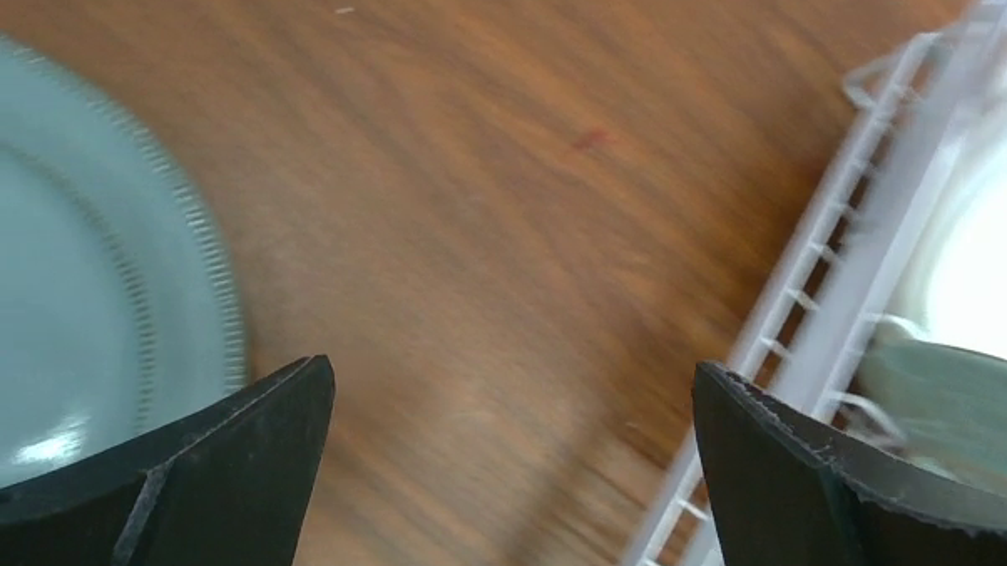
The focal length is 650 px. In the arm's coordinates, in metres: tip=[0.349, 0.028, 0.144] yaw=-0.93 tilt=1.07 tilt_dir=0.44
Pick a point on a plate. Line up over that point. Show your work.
Plate: at (121, 312)
Spot straight below the gripper: (409, 390)
Gap right in the picture ≈ -0.098 m
Gap up in the picture ≈ 0.024 m
Picture right, in the arm's axes = (cos(yaw), sin(yaw)) = (cos(-0.93), sin(-0.93)) = (0.598, -0.802)
Picture up, in the arm's axes = (-sin(yaw), cos(yaw)) = (0.802, 0.598)
Move = gap right × picture right + gap up × picture up = -0.098 × (0.598, -0.802) + 0.024 × (0.802, 0.598) = (-0.039, 0.093) m
New position = tip + move = (0.349, 0.028) + (-0.039, 0.093) = (0.310, 0.121) m
Length of the move = √((-0.039)² + 0.093²) = 0.101 m
Lined up before moving (within 0.02 m)? 0.101 ≥ 0.02, so no
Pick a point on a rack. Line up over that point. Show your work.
Rack: at (853, 231)
Spot straight below the gripper: (409, 390)
Gap right in the picture ≈ 0.181 m
Gap up in the picture ≈ 0.071 m
Picture right, in the arm's axes = (cos(yaw), sin(yaw)) = (cos(-0.93), sin(-0.93)) = (0.598, -0.802)
Picture up, in the arm's axes = (-sin(yaw), cos(yaw)) = (0.802, 0.598)
Move = gap right × picture right + gap up × picture up = 0.181 × (0.598, -0.802) + 0.071 × (0.802, 0.598) = (0.165, -0.103) m
New position = tip + move = (0.349, 0.028) + (0.165, -0.103) = (0.514, -0.075) m
Length of the move = √(0.165² + (-0.103)²) = 0.195 m
Lined up before moving (within 0.02 m)? 0.195 ≥ 0.02, so no
